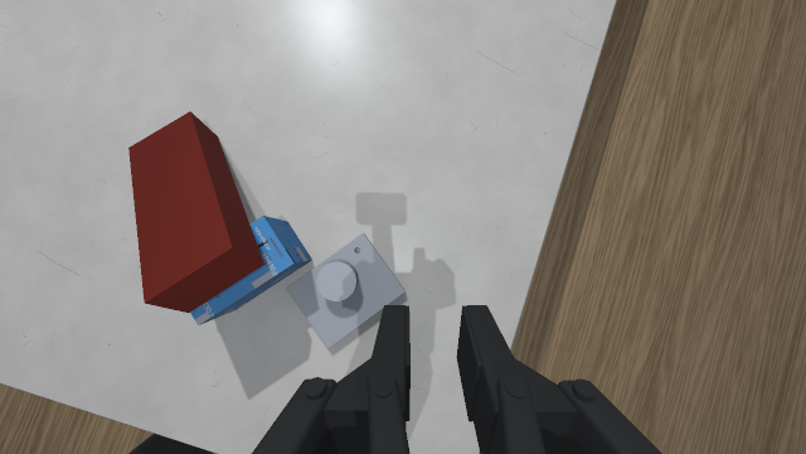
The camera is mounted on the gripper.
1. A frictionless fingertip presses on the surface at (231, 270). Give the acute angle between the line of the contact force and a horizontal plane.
About 27 degrees.
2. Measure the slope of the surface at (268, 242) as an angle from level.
About 0 degrees.
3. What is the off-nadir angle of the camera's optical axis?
About 4 degrees.
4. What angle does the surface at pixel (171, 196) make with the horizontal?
About 27 degrees.
